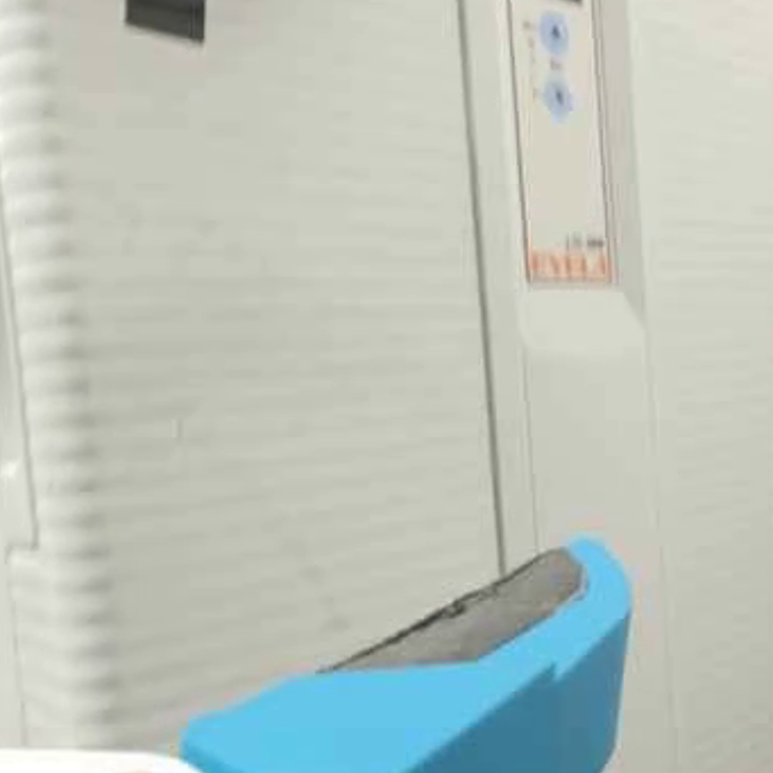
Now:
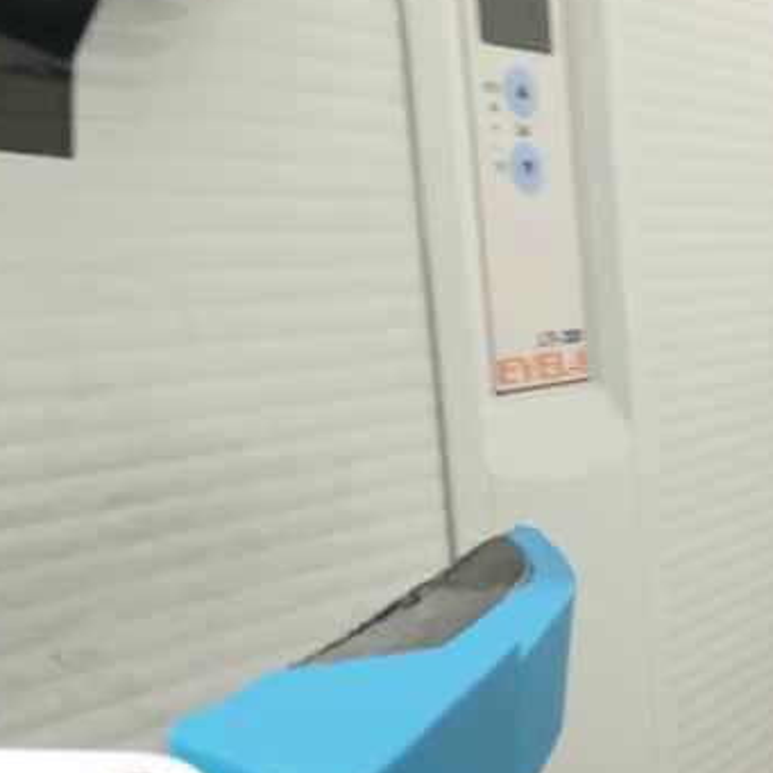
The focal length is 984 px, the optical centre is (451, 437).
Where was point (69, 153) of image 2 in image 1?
[201, 39]
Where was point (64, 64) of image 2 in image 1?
out of view
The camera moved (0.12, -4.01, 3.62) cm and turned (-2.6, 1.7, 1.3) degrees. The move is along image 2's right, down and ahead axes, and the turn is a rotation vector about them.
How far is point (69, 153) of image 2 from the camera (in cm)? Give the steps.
In image 1: (201, 39)
Lens distortion: small
Corrected for the turn = (201, 39) rotated by (2.6, -1.7, -1.3) degrees = (155, -11)
Disparity in y = -11 - 153 = -164 px
Pixels from centre = -11 - 437 = -448 px
Depth = (focal length * move down - pixels from centre * move ahead) / disparity = (984 * (-4.01) - (-448) * 3.62) / (-164) = (-3945.84 - (-1621.76)) / (-164) = -2324.08 / (-164) = 14.2 cm
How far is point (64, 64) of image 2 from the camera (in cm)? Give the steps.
In image 1: out of view, so can't triangulate
Estimated depth ≈ 13.5 cm
